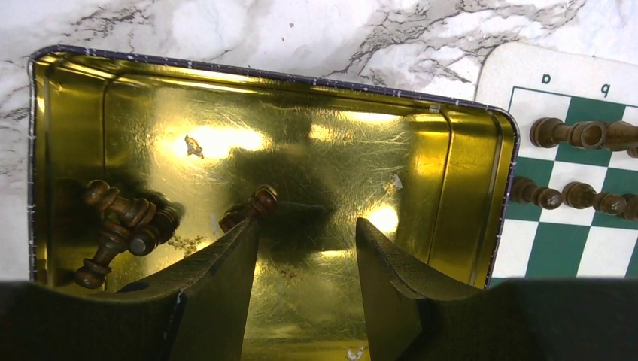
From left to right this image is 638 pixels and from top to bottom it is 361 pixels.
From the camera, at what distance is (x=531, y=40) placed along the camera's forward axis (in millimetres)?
173

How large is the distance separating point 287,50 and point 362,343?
6.52 inches

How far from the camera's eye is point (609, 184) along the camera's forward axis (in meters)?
0.20

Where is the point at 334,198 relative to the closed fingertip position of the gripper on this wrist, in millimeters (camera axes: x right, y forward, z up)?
(14, 22, 12)

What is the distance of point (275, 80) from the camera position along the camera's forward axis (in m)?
0.11

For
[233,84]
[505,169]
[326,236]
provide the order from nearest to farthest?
[505,169]
[233,84]
[326,236]

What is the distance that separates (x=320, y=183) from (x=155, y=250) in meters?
0.09

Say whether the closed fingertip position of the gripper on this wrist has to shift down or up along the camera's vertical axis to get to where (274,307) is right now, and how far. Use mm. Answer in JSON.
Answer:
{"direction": "down", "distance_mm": 49}

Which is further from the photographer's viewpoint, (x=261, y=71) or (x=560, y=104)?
(x=560, y=104)

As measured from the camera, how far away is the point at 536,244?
0.20m

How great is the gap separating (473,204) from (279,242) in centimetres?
9.7

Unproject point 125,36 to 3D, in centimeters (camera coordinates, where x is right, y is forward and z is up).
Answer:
(-8.9, 14.6, 6.7)

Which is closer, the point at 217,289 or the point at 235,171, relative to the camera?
the point at 217,289

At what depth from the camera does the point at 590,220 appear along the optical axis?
0.654 feet

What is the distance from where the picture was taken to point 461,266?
5.91 inches

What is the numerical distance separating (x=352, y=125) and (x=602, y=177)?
15.9 cm

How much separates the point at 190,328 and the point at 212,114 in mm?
108

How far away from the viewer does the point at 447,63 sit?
0.17 metres

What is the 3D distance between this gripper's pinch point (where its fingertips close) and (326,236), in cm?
2.9

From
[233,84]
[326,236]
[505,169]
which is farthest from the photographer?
[326,236]

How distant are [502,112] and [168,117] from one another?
0.467ft

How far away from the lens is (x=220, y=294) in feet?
0.30

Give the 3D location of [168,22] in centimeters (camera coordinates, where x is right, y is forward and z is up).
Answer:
(-7.0, 14.7, 7.4)

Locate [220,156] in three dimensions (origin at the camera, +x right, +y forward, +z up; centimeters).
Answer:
(-5.0, 15.9, 1.3)

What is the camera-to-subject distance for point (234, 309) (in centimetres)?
10.6

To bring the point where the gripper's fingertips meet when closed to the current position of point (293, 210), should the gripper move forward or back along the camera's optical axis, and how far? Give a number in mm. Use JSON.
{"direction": "forward", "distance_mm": 20}
